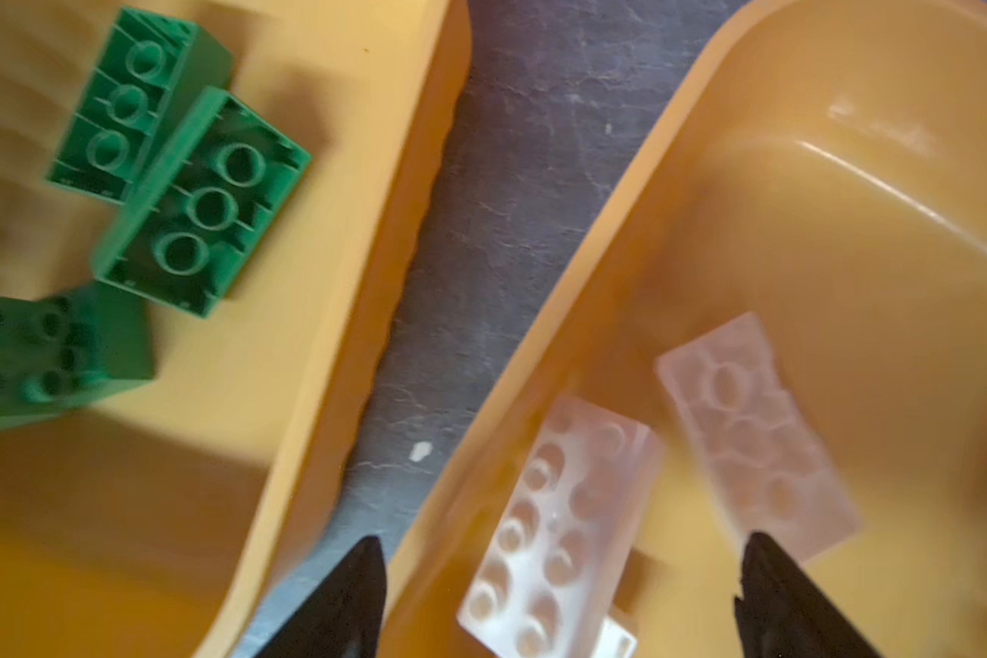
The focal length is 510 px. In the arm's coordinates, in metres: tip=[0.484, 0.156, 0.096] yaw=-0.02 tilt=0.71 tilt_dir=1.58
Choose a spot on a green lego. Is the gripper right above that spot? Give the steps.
Green lego: at (172, 252)
Spot straight below the gripper: (562, 522)
Offset right in the picture ~ -0.127 m
Offset up in the picture ~ 0.074 m
Picture right, in the arm's axes = (cos(yaw), sin(yaw)) = (cos(-0.02), sin(-0.02)) = (1.000, -0.020)
Picture up, in the arm's axes = (-sin(yaw), cos(yaw)) = (0.020, 1.000)
Move = offset right * picture right + offset up * picture up = -0.127 * (1.000, -0.020) + 0.074 * (0.020, 1.000) = (-0.126, 0.077) m
Goal = tip + move = (0.484, 0.156) + (-0.126, 0.077) = (0.358, 0.233) m
Length of the move = sqrt((-0.126)**2 + 0.077**2) = 0.148 m
Lined up (within 0.02 m)? 0.148 >= 0.02, so no
